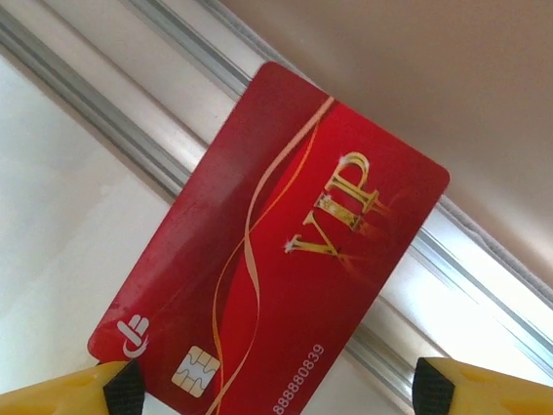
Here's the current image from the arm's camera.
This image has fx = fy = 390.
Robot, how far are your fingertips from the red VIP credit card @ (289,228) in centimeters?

3.7 centimetres

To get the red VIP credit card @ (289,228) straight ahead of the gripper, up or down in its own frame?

up

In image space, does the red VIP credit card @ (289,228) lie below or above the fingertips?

above

